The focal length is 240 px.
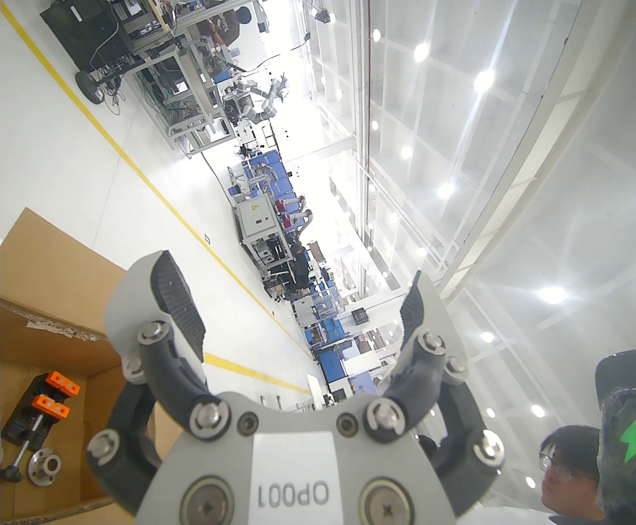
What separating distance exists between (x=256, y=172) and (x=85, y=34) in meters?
5.15

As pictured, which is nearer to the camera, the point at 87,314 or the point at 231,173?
the point at 87,314

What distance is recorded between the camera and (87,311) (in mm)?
348

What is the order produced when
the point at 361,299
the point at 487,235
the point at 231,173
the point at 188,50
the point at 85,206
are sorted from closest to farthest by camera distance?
the point at 85,206
the point at 188,50
the point at 487,235
the point at 231,173
the point at 361,299

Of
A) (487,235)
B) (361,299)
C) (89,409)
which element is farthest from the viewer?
(361,299)

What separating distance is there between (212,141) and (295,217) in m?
2.33

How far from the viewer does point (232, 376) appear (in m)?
2.39

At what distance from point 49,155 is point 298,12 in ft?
25.64

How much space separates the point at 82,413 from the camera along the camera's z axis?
1.393 ft

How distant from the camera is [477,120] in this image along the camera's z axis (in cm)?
360.9

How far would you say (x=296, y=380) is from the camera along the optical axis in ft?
16.13

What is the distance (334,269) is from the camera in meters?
8.40

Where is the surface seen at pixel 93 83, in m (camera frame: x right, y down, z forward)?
(-1.680, -1.406, 1.740)

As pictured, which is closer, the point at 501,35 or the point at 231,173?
the point at 501,35

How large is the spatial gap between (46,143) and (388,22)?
606.6 cm

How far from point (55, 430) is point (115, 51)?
2.60 m

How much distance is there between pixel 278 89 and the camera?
3324 millimetres

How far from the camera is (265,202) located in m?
5.23

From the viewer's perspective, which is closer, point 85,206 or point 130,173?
point 85,206

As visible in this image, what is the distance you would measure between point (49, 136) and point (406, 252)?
7613 millimetres

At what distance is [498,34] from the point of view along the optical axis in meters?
2.74

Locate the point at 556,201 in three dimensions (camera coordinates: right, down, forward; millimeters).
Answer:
(3521, -789, 3045)

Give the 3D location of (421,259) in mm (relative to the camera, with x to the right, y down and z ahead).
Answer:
(3378, 26, 6660)
